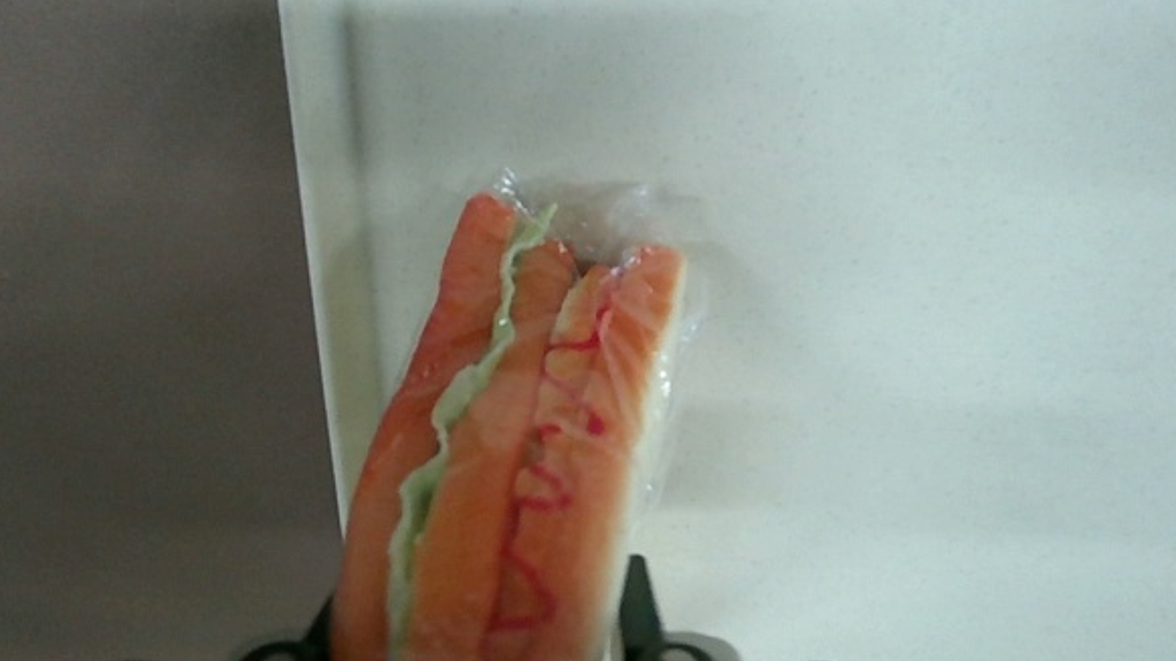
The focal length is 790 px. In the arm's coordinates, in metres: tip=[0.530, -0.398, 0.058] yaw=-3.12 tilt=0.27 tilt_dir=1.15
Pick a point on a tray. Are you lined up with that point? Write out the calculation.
Tray: pixel (920, 148)
Spot straight below the gripper: (539, 451)
Gap right in the picture: about 0.086 m
Gap up in the picture: about 0.083 m
Picture right, in the arm's axes = (cos(yaw), sin(yaw)) = (cos(-3.12), sin(-3.12)) = (-1.000, -0.022)
Picture up, in the arm's axes = (-sin(yaw), cos(yaw)) = (0.022, -1.000)
Move = gap right * picture right + gap up * picture up = 0.086 * (-1.000, -0.022) + 0.083 * (0.022, -1.000) = (-0.084, -0.085) m
Goal = tip + move = (0.530, -0.398) + (-0.084, -0.085) = (0.446, -0.483) m
Length of the move = sqrt((-0.084)^2 + (-0.085)^2) = 0.120 m
Lined up (within 0.02 m)? 0.120 >= 0.02, so no
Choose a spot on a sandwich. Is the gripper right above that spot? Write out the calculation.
Sandwich: pixel (516, 492)
Spot straight below the gripper: (539, 451)
Gap right in the picture: about 0.008 m, ignoring height (the point only appears left of the landing spot because of the viewpoint)
Gap up in the picture: about 0.039 m, ignoring height (the point only appears below the landing spot because of the viewpoint)
Picture right, in the arm's axes = (cos(yaw), sin(yaw)) = (cos(-3.12), sin(-3.12)) = (-1.000, -0.022)
Picture up, in the arm's axes = (-sin(yaw), cos(yaw)) = (0.022, -1.000)
Move = gap right * picture right + gap up * picture up = 0.008 * (-1.000, -0.022) + 0.039 * (0.022, -1.000) = (-0.007, -0.039) m
Goal = tip + move = (0.530, -0.398) + (-0.007, -0.039) = (0.523, -0.437) m
Length of the move = sqrt((-0.007)^2 + (-0.039)^2) = 0.040 m
Lined up (within 0.02 m)? 0.040 >= 0.02, so no
